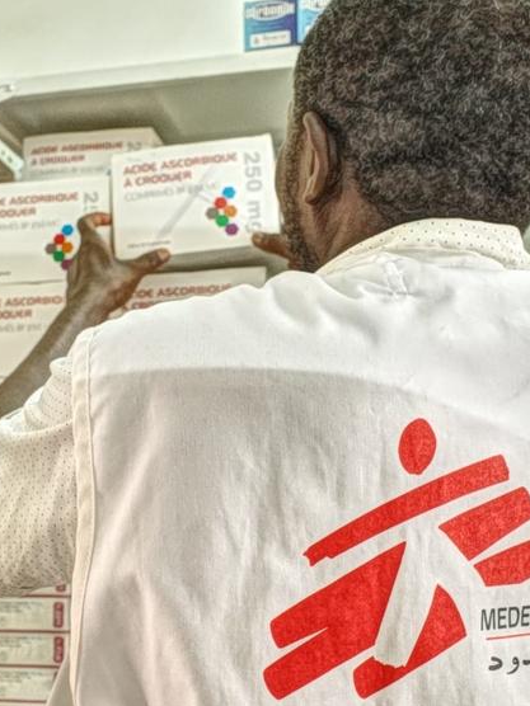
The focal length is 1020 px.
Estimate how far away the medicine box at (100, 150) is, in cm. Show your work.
Edge pixels: (22, 157), (162, 144)
True size ≈ 24.8 cm
Apparent size = √((162 − 22)² + (157 − 144)²) = 141 px
Depth = focal length × true size / apparent size = 1020 × 24.8 / 141 = 179.4 cm
